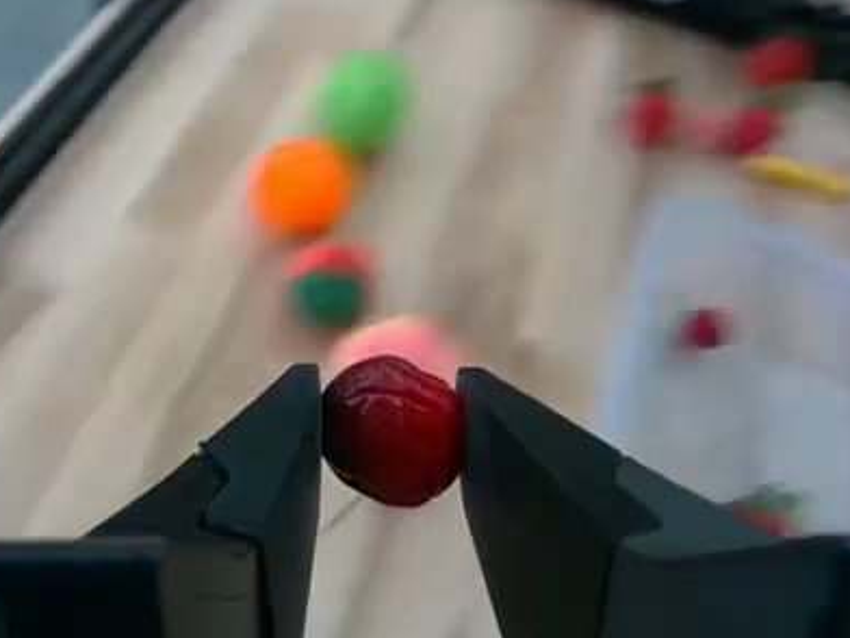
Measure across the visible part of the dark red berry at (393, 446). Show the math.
Physical size ≈ 2.1 cm
Endpoints: (393, 356), (393, 504)
Size in the image = 504 - 356 = 148 px
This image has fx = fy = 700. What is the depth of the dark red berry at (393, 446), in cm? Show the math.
Depth = focal length · physical size / size in the image = 700 · 2.1 / 148 = 9.9 cm
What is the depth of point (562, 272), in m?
0.397
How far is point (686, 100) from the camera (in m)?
0.498
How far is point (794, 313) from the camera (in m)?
0.402
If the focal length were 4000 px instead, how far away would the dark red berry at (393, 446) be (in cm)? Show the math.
Depth = focal length · physical size / size in the image = 4000 · 2.1 / 148 = 56.8 cm
